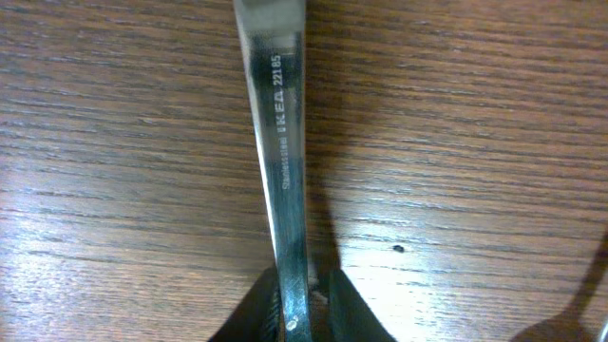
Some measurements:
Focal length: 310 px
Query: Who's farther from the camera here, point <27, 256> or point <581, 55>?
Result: Point <27, 256>.
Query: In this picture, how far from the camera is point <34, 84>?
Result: 3.0 in.
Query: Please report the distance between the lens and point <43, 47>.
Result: 2.9 in.
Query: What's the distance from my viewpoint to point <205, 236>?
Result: 3.6 in.
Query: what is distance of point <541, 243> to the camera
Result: 3.6 in.
